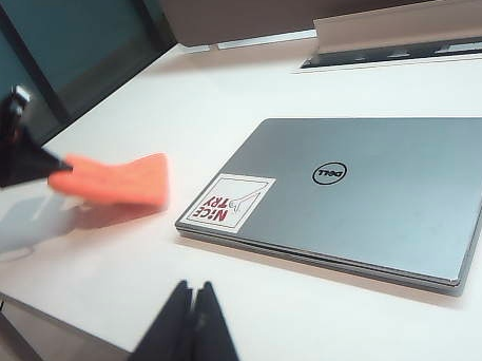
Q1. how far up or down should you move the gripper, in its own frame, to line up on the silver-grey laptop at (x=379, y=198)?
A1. down by 9.5 inches

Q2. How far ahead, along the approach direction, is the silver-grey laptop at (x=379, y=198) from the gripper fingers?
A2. ~12.2 inches

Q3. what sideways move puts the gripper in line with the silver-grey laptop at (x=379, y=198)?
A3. right by 5.6 inches

